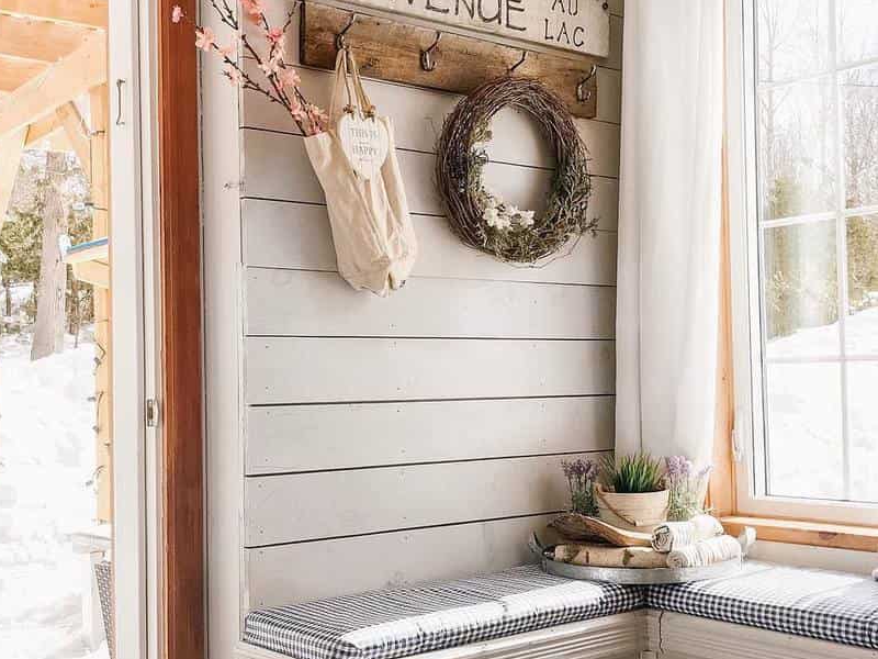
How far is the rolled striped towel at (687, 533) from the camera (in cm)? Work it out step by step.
Edges: (651, 542), (720, 523)
True span ≈ 16.7 cm
Span in pixels = √((720 − 651)² + (542 − 523)²) = 72 px
Focal length ≈ 1060 px
Depth = focal length × true span ÷ span in pixels = 1060 × 16.7 ÷ 72 = 245.9 cm
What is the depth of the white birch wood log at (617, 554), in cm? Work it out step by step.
Edges: (553, 554), (667, 559)
True span ≈ 26.3 cm
Span in pixels = √((667 − 553)² + (559 − 554)²) = 114 px
Depth = focal length × true span ÷ span in pixels = 1060 × 26.3 ÷ 114 = 244.5 cm
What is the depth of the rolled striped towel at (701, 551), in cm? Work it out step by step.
Edges: (668, 557), (742, 546)
True span ≈ 17.3 cm
Span in pixels = √((742 − 668)² + (557 − 546)²) = 75 px
Depth = focal length × true span ÷ span in pixels = 1060 × 17.3 ÷ 75 = 244.5 cm
